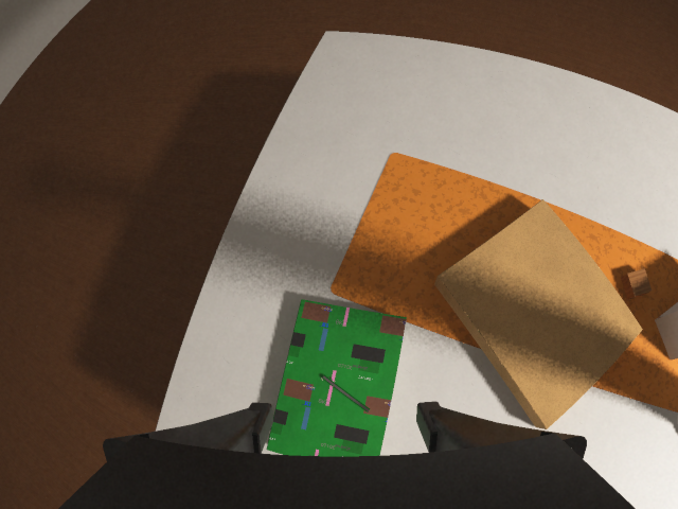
Prompt: Depth to the book at (350,364), please. [inches] Digits only.
Response: 16.6

Prompt: Could you estimate how far the block at (636,283) is from the camera? [inches] Digits only.
Response: 15.8

Prompt: Could you check which is nearer to the camera, the spot at pixel (128,310) or the spot at pixel (635,295)?
Response: spot at pixel (635,295)

Prompt: Estimate the distance that separates the book at (350,364) and the block at (636,283). [inches] Digits only.
Response: 17.0

Prompt: which of the box at (540,312) and the spot at pixel (588,489) does the camera see from farther away
Response: box at (540,312)

